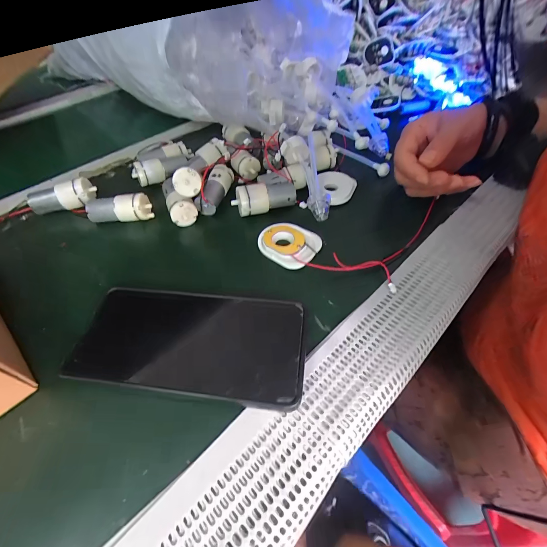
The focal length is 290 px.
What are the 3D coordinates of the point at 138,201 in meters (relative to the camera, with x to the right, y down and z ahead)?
(-0.138, -0.074, 0.295)

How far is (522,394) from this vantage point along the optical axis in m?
0.302

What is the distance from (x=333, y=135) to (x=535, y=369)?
0.314m

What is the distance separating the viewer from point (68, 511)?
0.519 ft

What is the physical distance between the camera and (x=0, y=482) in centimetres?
16.8

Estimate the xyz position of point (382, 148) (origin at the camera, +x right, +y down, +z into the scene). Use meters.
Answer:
(0.140, -0.161, 0.372)

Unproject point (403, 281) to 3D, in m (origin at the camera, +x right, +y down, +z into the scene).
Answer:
(0.111, 0.007, 0.246)

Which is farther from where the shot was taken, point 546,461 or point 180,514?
point 546,461

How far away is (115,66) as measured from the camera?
1.405 feet

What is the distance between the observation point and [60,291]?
10.24 inches

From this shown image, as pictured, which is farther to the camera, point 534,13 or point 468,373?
point 534,13

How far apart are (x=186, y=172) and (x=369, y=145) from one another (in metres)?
0.243

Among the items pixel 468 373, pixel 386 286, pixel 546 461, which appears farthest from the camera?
pixel 468 373

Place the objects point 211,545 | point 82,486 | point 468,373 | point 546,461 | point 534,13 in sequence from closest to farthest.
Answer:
point 211,545 → point 82,486 → point 546,461 → point 468,373 → point 534,13

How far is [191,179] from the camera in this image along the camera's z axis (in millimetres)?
273

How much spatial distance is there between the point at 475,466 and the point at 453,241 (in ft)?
0.759

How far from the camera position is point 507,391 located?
309 mm

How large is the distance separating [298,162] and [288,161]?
0.011 metres

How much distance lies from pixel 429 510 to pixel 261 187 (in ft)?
2.431

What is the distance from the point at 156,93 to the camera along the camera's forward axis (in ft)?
1.322

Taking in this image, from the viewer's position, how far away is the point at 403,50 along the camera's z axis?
0.578 meters

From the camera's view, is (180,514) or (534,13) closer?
(180,514)

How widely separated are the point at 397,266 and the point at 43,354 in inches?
11.49
